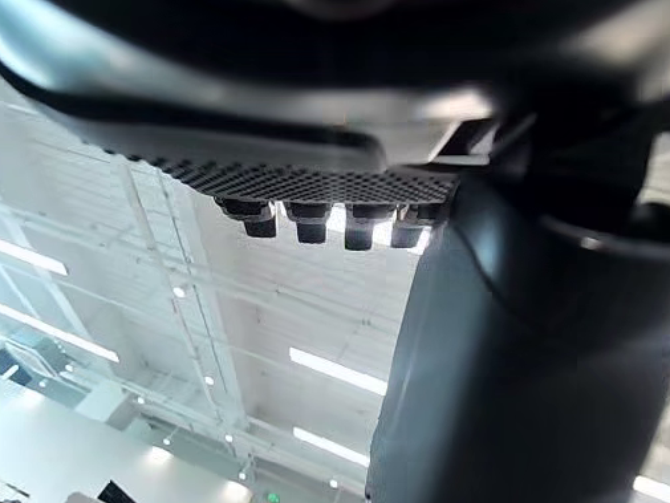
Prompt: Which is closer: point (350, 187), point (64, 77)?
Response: point (64, 77)

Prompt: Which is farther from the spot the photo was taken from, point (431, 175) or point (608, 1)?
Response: point (431, 175)

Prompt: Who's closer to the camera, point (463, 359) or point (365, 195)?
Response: point (463, 359)

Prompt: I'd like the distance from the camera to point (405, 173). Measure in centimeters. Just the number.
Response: 6.8

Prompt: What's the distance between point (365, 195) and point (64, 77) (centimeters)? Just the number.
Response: 5.1

